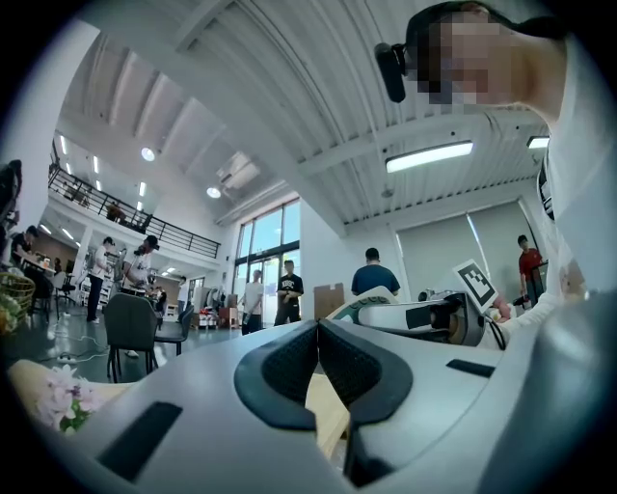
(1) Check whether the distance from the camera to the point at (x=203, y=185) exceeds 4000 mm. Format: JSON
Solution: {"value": true}
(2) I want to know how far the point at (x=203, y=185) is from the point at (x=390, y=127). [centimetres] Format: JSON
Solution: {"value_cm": 696.3}
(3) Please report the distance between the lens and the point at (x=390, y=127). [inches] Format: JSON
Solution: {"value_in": 51.4}
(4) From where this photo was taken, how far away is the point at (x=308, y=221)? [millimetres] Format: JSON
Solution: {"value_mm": 4185}
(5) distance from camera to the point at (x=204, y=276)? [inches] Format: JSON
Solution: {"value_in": 221.2}
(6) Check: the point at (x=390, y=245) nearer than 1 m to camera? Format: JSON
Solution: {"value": false}
